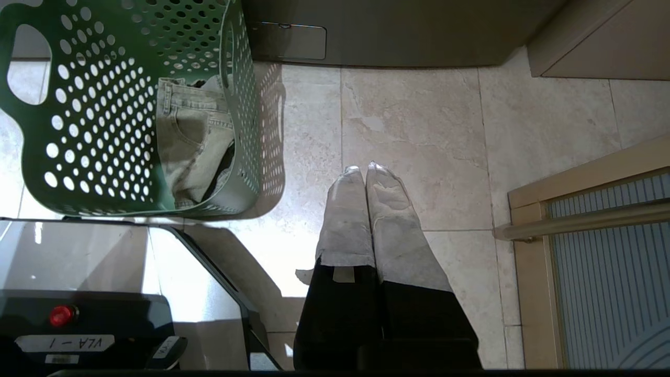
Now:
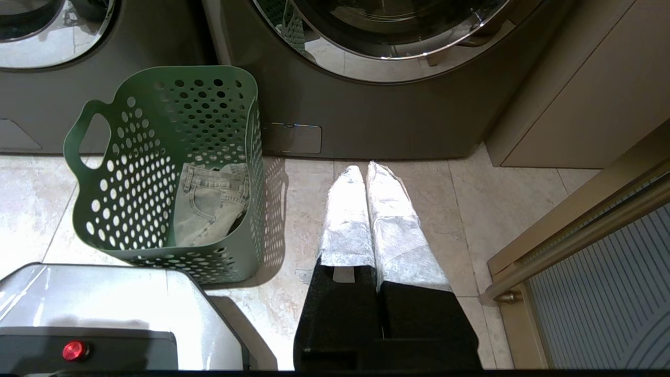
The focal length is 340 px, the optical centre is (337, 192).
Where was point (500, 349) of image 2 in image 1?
[507, 283]
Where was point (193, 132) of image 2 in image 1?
[165, 35]
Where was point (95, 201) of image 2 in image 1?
[50, 145]
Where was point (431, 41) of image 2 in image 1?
out of view
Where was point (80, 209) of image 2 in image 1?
[31, 160]
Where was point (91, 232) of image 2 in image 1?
[53, 184]
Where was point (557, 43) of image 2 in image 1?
out of view
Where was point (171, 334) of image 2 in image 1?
[163, 297]
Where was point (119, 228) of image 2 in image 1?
[91, 169]
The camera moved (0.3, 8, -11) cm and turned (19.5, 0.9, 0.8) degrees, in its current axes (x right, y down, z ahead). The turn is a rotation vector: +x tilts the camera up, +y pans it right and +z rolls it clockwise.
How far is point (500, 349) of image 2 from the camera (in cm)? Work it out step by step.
Match in image 1: (507, 283)
Lens distortion: small
Corrected for the turn = (507, 283) rotated by (-19.5, -0.9, -0.8) degrees = (531, 421)
Parallax in y = 421 - 349 = 72 px
Pixels from centre = 421 - 192 = 229 px
Depth = (focal length * move down - pixels from centre * move ahead) / parallax = (340 * 8 - 229 * (-11)) / 72 = (2720 - (-2519)) / 72 = 5239 / 72 = 72.8 cm
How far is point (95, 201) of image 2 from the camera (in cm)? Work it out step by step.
Match in image 1: (50, 145)
Lens distortion: small
Corrected for the turn = (50, 145) rotated by (-19.5, -0.9, -0.8) degrees = (37, 266)
Parallax in y = 266 - 201 = 65 px
Pixels from centre = 266 - 192 = 74 px
Depth = (focal length * move down - pixels from centre * move ahead) / parallax = (340 * 8 - 74 * (-11)) / 65 = (2720 - (-814)) / 65 = 3534 / 65 = 54.4 cm
